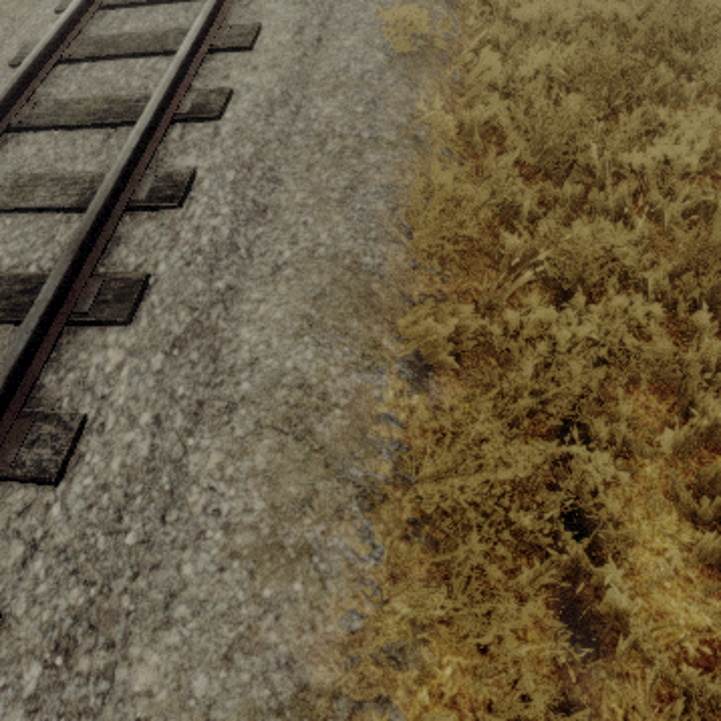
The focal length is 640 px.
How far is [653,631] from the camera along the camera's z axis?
331 centimetres

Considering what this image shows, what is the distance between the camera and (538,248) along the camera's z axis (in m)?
4.15

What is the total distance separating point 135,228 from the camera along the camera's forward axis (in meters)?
4.57

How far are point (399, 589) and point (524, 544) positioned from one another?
79 cm

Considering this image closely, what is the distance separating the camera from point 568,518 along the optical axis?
3.69 m

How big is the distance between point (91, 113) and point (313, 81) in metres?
1.89

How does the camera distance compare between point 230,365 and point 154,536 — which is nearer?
point 154,536

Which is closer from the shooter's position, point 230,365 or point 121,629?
point 121,629

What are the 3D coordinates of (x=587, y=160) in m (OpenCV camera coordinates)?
(1.73, -1.54, 4.63)

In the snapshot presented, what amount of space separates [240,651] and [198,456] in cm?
101

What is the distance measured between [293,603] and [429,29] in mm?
4920

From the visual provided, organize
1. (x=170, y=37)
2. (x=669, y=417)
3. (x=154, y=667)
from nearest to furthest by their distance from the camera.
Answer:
(x=154, y=667) < (x=669, y=417) < (x=170, y=37)

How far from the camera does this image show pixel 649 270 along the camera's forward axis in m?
4.03

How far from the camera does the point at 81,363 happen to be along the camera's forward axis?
4023mm

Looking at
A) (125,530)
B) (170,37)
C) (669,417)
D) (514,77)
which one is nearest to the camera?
(125,530)

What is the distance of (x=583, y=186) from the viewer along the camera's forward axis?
4.62 meters

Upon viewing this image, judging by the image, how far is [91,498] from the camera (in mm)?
3560

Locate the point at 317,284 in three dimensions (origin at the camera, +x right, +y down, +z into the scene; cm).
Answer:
(-27, -51, 417)

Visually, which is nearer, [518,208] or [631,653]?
[631,653]

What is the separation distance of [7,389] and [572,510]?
3214 mm

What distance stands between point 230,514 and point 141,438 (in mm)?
678

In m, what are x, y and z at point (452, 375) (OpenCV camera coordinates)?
(0.58, 0.07, 4.08)

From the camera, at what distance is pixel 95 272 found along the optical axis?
4334 millimetres
